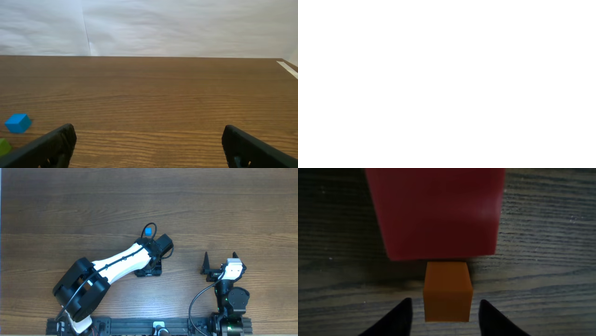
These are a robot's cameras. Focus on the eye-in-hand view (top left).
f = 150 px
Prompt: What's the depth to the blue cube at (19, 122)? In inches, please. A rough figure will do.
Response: 12

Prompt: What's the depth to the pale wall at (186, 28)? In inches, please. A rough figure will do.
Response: 22

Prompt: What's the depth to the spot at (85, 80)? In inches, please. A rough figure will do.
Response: 19

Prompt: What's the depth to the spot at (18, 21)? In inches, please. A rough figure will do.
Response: 22

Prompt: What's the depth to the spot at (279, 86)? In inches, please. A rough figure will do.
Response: 18

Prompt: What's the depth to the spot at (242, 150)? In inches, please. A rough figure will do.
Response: 3

